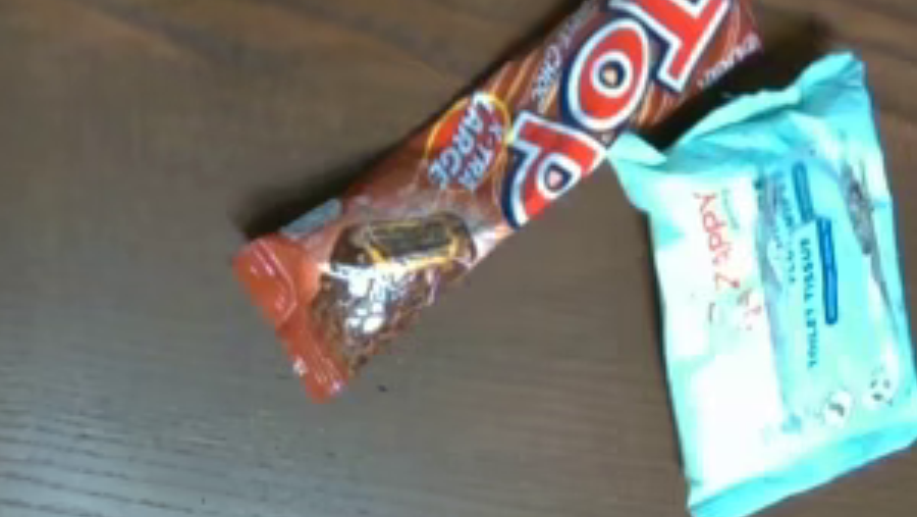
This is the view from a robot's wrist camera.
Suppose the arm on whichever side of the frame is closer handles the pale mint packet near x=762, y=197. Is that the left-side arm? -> no
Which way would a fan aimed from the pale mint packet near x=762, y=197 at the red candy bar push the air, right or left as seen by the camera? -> left
